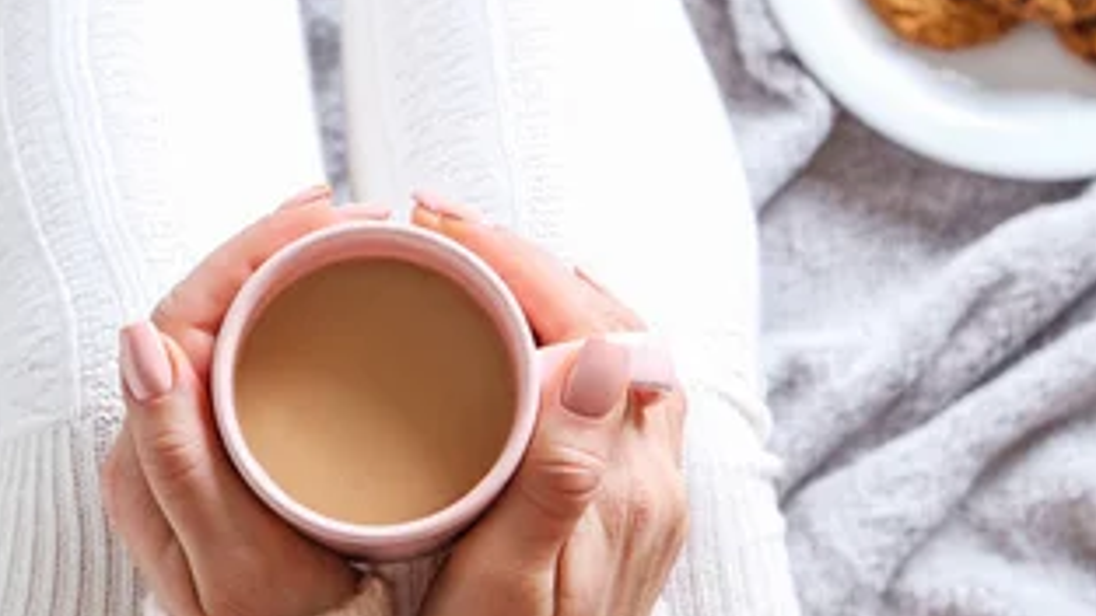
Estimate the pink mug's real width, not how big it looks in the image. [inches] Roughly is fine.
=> Roughly 3 inches
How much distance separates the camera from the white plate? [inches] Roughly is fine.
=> Roughly 35 inches
